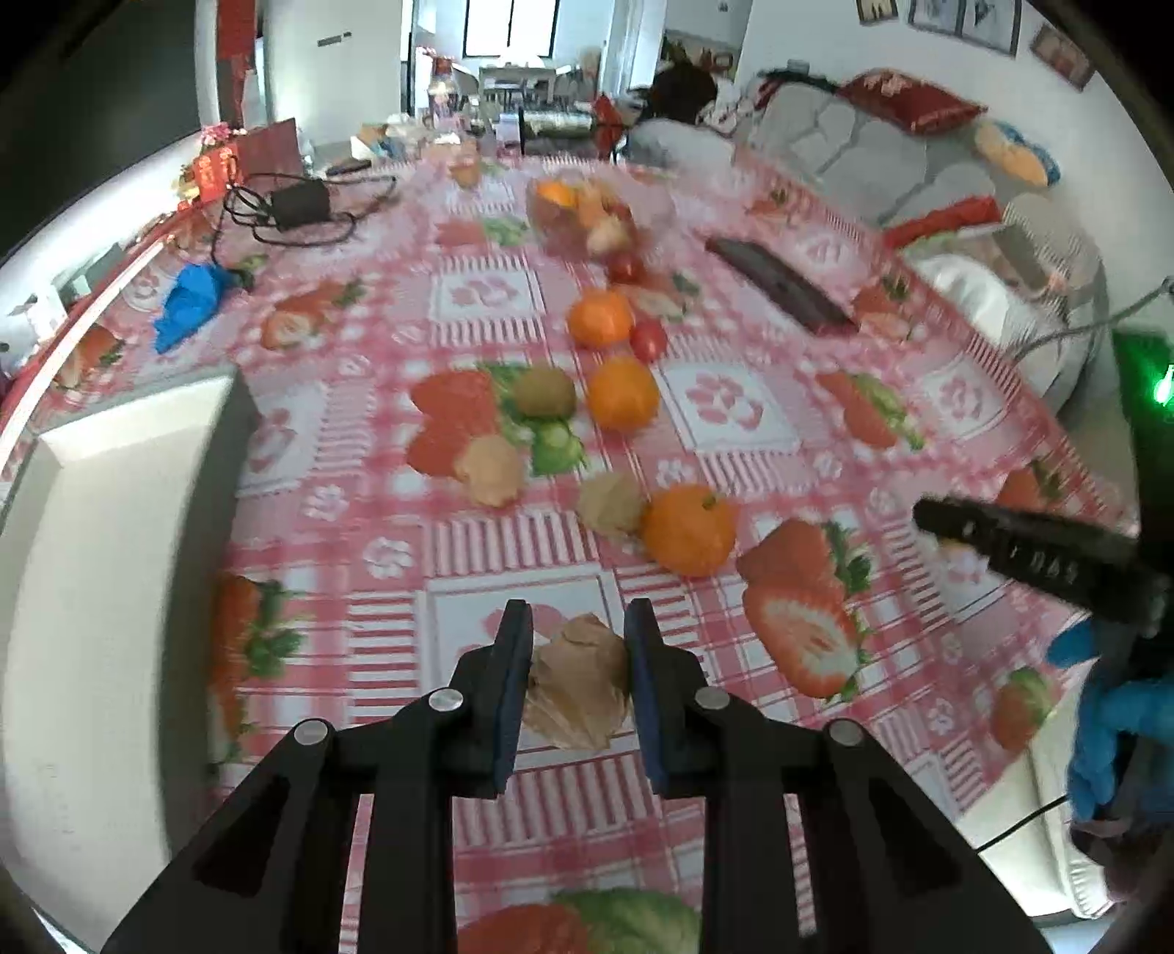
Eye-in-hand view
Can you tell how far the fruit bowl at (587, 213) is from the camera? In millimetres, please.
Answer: 315 mm
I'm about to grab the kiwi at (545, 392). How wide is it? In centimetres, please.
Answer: 3.0 cm
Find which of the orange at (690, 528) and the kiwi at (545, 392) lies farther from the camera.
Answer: the kiwi
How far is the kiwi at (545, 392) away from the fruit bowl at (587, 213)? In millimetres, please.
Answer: 217 mm
